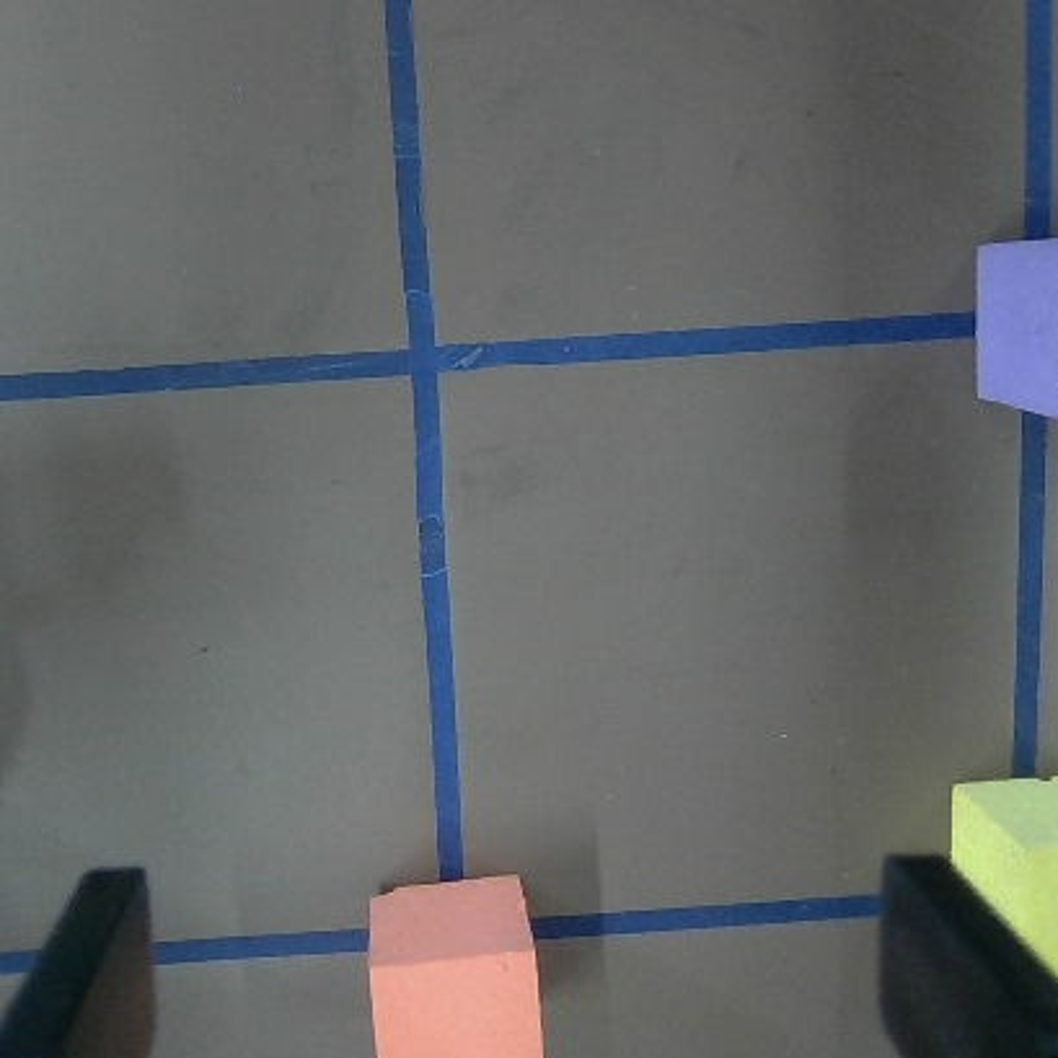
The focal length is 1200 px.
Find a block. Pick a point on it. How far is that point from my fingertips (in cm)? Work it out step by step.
Where the fingertips would meet: pixel (507, 888), depth ≈ 16.0 cm
Block: pixel (451, 948), depth ≈ 45.0 cm
Forward = object depth - fingertip depth = 45.0 - 16.0 = 29.0 cm
Right of the fingertips ≈ 0.0 cm
Down from the fingertips ≈ 12.7 cm
Distance = √(forward² + right² + down²) = √(29.0² + 0.0² + 12.7²) = 31.7 cm
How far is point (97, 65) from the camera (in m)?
0.44
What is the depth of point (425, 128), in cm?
45.0
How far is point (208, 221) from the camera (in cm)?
45.4
